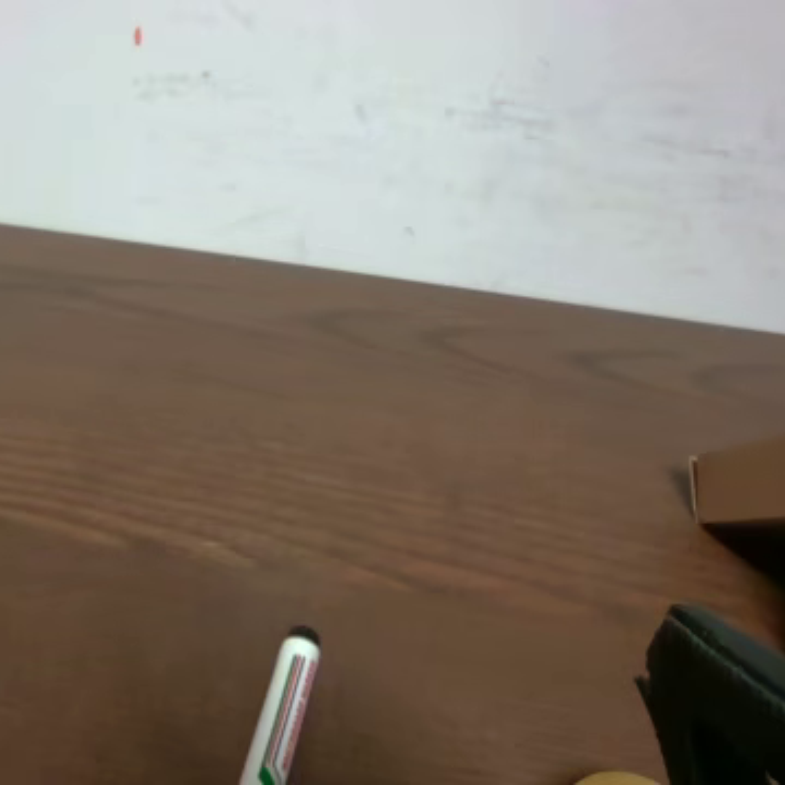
Robot: what's my move to the white whiteboard marker @ (x=297, y=661) in my own frame, on all axes?
It needs 0.2 inches left, 5.4 inches down and 4.9 inches forward.

